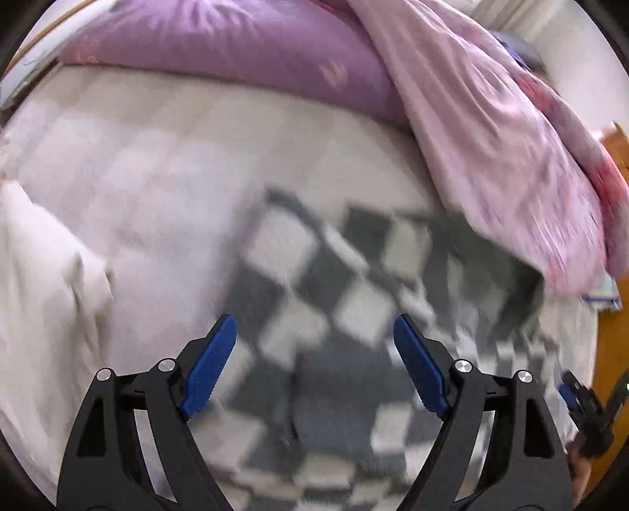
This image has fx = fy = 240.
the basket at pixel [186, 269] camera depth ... not in view
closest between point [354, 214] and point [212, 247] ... point [212, 247]
